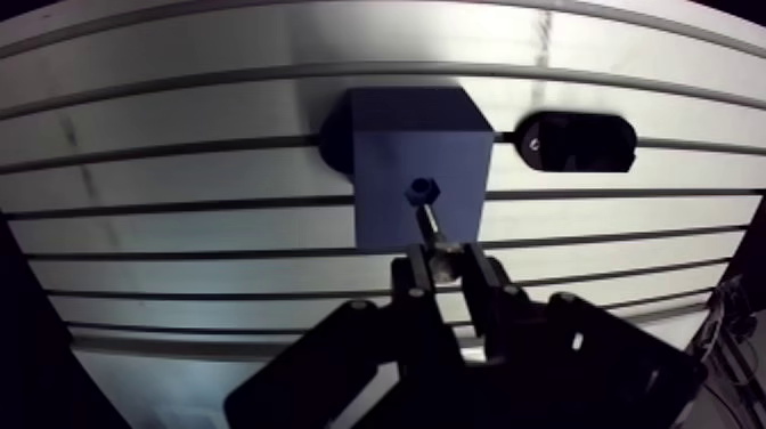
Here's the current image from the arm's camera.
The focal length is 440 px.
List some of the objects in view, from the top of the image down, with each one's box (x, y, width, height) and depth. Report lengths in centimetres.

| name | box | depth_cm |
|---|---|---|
| blue block | [320, 87, 175, 164] | 22.0 |
| black oval plastic part | [515, 112, 122, 60] | 28.4 |

